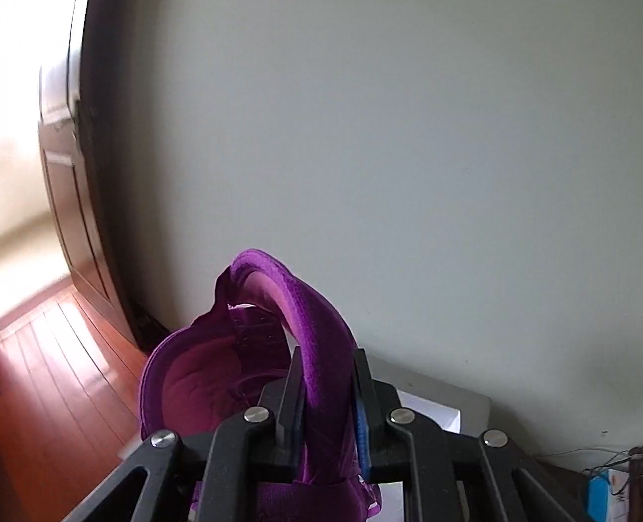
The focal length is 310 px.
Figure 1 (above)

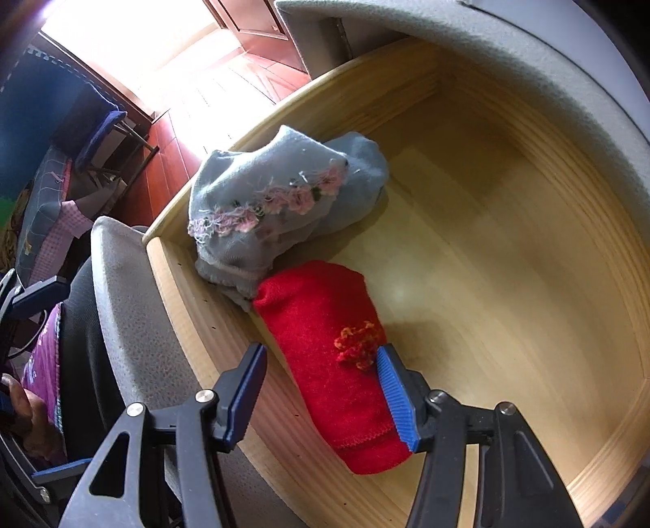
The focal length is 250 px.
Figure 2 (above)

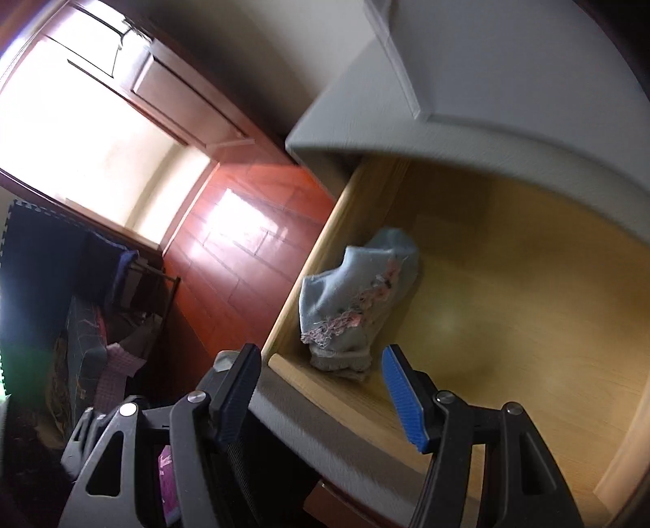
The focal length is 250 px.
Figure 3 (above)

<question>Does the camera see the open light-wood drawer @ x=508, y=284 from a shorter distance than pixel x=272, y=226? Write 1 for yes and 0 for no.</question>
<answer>1</answer>
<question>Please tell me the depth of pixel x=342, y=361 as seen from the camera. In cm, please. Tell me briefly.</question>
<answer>20.6cm, roughly.</answer>
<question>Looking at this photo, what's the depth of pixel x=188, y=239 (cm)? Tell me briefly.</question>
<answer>Depth: 133.3cm.</answer>
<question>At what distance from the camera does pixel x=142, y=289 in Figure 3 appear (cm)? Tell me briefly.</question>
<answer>Roughly 128.8cm from the viewpoint.</answer>
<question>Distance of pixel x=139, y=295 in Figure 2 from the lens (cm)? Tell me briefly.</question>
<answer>It's roughly 11.9cm from the lens.</answer>
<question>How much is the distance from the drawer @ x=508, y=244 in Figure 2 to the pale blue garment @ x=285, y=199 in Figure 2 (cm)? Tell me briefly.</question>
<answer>It's about 13.7cm.</answer>
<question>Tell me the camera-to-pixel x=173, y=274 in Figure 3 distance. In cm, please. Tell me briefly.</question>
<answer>It's about 131.1cm away.</answer>
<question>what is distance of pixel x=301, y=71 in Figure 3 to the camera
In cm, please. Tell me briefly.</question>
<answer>The camera is 57.6cm from pixel x=301, y=71 in Figure 3.</answer>
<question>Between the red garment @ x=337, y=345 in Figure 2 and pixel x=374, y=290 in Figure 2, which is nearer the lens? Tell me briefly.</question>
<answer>It looks like the red garment @ x=337, y=345 in Figure 2 is nearer.</answer>
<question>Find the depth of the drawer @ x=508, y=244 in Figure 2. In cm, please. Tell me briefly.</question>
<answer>About 12.3cm.</answer>
